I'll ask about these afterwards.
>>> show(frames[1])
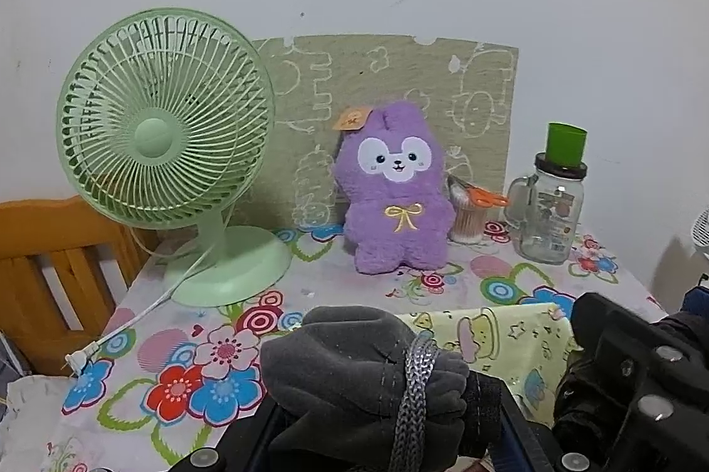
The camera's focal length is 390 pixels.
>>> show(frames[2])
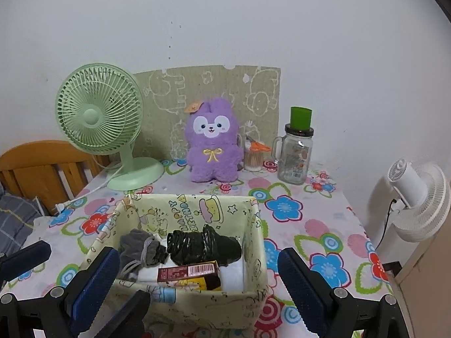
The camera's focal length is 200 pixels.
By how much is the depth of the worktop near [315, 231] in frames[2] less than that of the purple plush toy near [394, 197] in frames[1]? 11.0 cm
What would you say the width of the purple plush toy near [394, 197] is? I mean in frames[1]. 13.7 cm
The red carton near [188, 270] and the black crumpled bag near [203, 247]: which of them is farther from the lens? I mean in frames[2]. The black crumpled bag
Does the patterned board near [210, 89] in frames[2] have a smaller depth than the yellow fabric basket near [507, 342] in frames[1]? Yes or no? No
